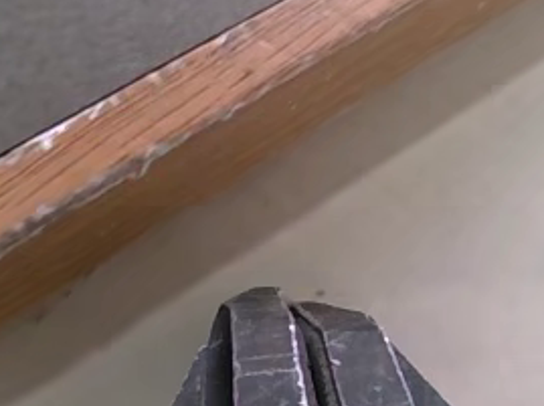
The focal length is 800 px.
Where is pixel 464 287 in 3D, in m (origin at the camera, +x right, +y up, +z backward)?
(0.028, -0.013, -0.118)

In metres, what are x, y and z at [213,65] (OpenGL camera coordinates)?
(-0.008, 0.017, -0.104)

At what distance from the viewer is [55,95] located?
0.324 ft

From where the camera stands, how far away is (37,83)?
9.9 centimetres

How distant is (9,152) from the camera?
0.094 meters

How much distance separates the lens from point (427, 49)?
0.432ft

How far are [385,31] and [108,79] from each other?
0.127ft

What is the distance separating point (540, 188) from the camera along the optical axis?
0.132 meters

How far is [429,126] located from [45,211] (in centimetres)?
6.9

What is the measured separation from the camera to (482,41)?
0.470ft

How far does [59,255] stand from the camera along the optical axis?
10.1cm

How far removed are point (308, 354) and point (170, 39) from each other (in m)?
0.046

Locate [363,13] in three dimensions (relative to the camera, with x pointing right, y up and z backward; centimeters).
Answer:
(1.2, 2.5, -11.0)

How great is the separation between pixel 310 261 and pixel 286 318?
0.092 ft

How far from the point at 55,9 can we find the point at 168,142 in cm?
2.5

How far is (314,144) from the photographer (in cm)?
13.2

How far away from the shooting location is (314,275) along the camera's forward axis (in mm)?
117
